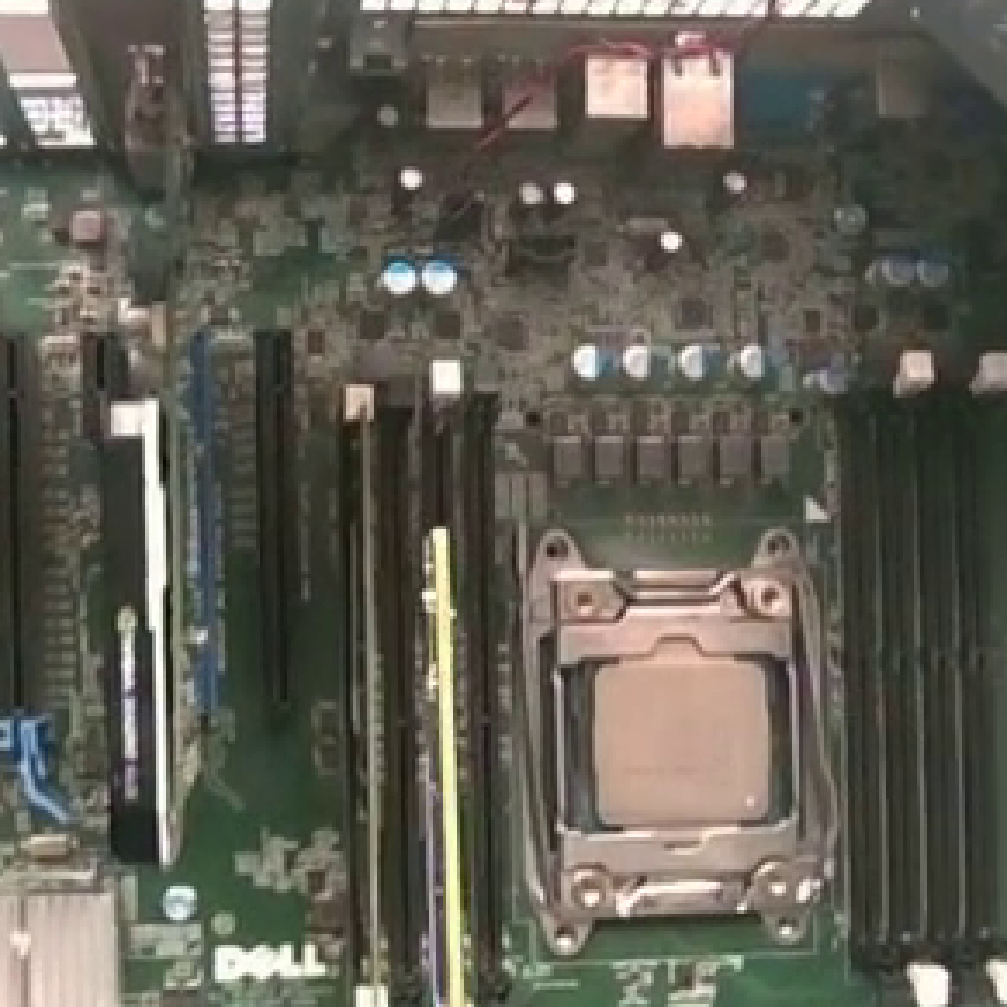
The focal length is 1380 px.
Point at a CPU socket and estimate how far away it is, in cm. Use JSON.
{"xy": [676, 731], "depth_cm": 33.1}
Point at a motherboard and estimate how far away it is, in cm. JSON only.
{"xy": [361, 593], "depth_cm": 32.0}
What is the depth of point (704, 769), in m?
0.33
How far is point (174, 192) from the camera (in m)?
0.26
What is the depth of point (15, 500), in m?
0.32
